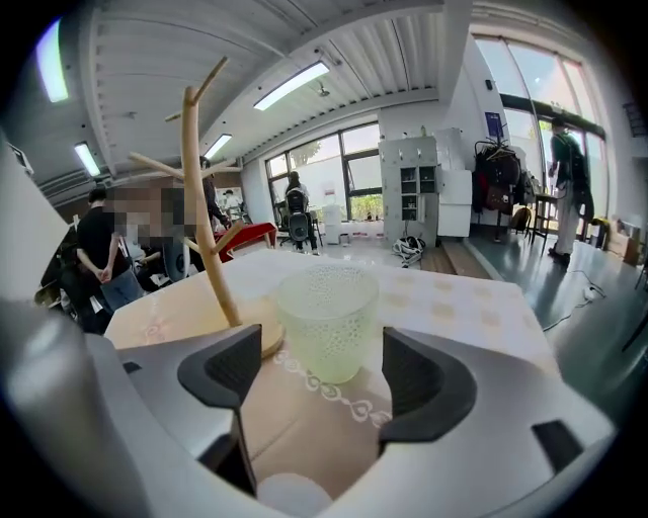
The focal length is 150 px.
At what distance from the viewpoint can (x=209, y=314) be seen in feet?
0.794

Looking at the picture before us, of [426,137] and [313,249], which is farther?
[313,249]

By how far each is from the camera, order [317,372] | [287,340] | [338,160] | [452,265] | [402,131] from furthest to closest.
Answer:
[338,160] → [402,131] → [452,265] → [287,340] → [317,372]

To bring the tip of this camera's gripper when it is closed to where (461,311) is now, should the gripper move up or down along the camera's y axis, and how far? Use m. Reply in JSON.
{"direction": "down", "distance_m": 0.027}

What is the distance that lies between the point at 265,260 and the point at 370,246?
261.7cm

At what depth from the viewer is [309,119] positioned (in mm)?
2738

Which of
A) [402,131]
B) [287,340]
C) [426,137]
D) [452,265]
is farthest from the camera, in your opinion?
[402,131]

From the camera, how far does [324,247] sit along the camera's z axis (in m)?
3.229

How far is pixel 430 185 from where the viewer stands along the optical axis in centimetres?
195.1

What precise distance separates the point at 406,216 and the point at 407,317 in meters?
2.576

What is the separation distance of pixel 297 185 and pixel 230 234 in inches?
101.61

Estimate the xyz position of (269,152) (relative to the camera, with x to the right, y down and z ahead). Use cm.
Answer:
(-148.3, -290.7, 368.3)

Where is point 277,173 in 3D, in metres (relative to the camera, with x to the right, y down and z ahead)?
(-1.328, -2.442, 4.115)

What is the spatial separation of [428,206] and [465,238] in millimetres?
758

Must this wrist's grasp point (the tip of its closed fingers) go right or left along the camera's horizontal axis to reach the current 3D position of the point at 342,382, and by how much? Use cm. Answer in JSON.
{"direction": "right", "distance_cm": 2.6}

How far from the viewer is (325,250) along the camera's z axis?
302.1cm

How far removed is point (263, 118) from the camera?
93.07 inches

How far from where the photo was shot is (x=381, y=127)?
7.318ft

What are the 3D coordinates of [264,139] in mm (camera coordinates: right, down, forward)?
(-1514, -3053, 3284)

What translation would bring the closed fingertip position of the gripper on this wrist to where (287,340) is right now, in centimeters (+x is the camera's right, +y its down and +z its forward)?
(-3.8, 5.4, 7.1)

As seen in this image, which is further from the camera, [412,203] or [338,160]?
[338,160]

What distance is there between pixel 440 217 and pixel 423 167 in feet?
2.651

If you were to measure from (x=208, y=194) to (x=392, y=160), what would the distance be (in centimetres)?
254.4

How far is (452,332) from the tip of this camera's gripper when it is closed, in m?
0.175

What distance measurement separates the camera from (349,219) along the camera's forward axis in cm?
351.8

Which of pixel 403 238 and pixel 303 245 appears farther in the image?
pixel 303 245

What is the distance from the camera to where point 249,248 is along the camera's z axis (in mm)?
1614
